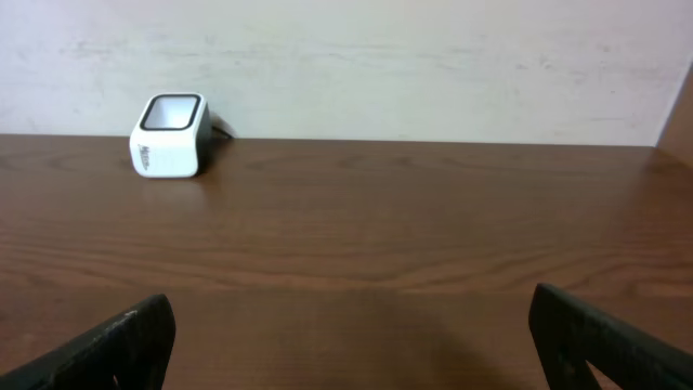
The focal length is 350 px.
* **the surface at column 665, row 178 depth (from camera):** 52.2 cm
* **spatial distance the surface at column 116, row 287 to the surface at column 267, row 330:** 15.4 cm
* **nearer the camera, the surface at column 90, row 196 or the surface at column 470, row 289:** The surface at column 470, row 289
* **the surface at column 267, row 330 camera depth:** 28.2 cm
